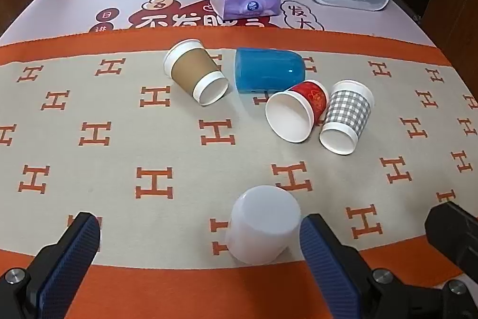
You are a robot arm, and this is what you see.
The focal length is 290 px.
If the picture were gradually cropped from its left side, which of the white cup at pixel [265, 220] or the brown paper cup at pixel [188, 63] would survive longer? -> the white cup
If the image is cropped to the columns between its left edge and the brown paper cup at pixel [188, 63]'s center, is the white cup at pixel [265, 220]'s center inside the crop? -> no
Making a collage where they overlap and the real depth order is kept, which of the blue cup at pixel [259, 70] or the white cup at pixel [265, 220] goes behind? -> the blue cup
If the items were listed from top to bottom as they appear in the image, would the white cup at pixel [265, 220] come before the brown paper cup at pixel [188, 63]? -> no
For a time-of-flight sensor at the lens, would the brown paper cup at pixel [188, 63] or the white cup at pixel [265, 220] return its echo later? Answer the brown paper cup at pixel [188, 63] or the white cup at pixel [265, 220]. -> the brown paper cup
If the robot must leave behind whichever item appears nearer the bottom of the photo, which of the brown paper cup at pixel [188, 63] or the white cup at pixel [265, 220] does it take? -> the brown paper cup
